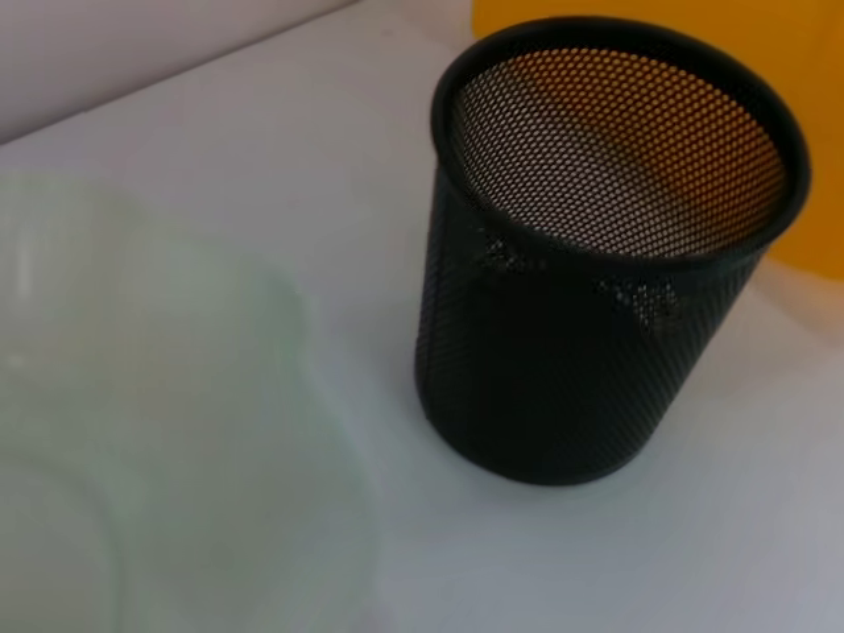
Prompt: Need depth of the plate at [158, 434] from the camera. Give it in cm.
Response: 23.6 centimetres

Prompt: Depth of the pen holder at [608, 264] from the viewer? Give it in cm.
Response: 15.7 centimetres

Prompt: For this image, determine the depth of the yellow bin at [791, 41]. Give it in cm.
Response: 23.5 centimetres

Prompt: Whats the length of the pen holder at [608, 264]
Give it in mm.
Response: 125 millimetres

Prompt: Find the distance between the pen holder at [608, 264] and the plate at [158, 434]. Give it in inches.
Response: 5.7 inches

